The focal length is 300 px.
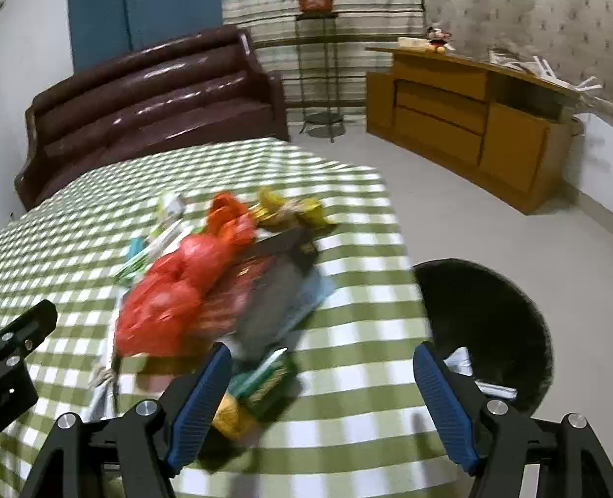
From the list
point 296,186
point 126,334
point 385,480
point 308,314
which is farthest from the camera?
point 296,186

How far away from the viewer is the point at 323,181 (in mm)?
275

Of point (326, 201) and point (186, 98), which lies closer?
point (326, 201)

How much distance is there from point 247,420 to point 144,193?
31.5 centimetres

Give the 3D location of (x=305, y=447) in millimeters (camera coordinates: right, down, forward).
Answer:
(-2, 82, 106)

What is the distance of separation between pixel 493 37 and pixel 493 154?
30.52 inches

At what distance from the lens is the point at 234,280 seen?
6.00 inches

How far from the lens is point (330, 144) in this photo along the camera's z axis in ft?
5.813

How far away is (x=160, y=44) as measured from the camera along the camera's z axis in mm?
1489

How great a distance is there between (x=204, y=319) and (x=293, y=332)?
0.153 ft

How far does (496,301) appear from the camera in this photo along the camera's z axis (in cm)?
29.2

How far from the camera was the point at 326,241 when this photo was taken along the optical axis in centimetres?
20.6

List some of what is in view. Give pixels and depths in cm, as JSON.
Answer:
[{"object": "black bin", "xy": [485, 317], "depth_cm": 30.7}, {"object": "yellow wrapper", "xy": [294, 211], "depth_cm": 21.3}, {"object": "bottle", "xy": [255, 392], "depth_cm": 11.2}]

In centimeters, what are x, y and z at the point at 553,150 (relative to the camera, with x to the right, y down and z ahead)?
(101.8, -44.4, 90.7)

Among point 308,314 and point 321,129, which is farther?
point 321,129

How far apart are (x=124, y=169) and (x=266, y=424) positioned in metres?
0.507

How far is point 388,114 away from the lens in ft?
5.312

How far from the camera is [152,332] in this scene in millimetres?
126
